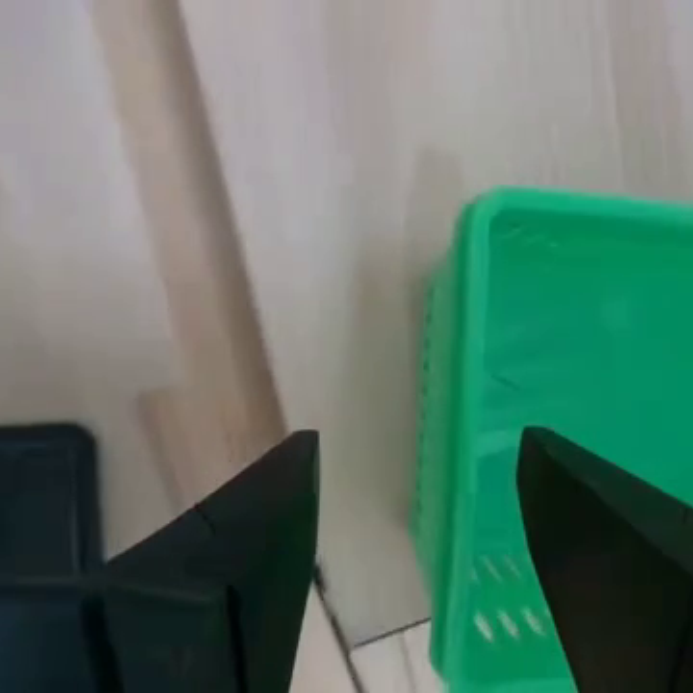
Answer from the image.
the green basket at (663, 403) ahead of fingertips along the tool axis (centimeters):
10.4
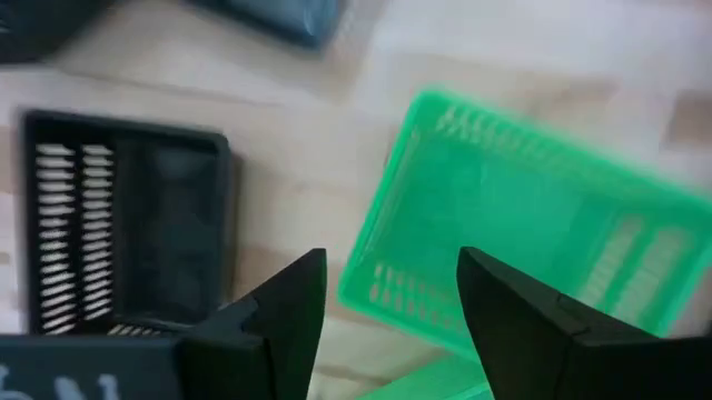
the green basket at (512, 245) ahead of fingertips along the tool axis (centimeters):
11.3
